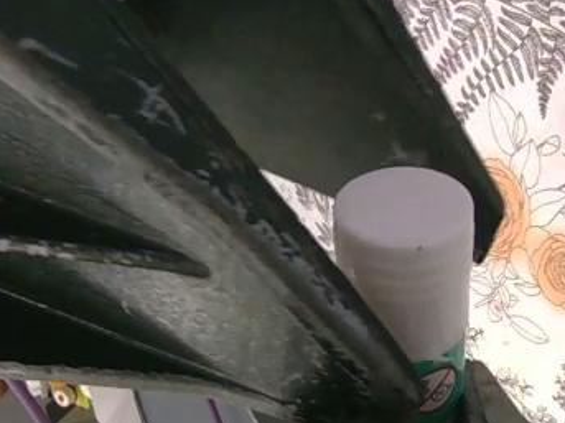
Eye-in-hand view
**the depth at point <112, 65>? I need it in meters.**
0.077 m

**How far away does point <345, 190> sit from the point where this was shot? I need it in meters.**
0.102 m

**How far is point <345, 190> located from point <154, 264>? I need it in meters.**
0.028 m

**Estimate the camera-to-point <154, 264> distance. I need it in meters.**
0.090 m

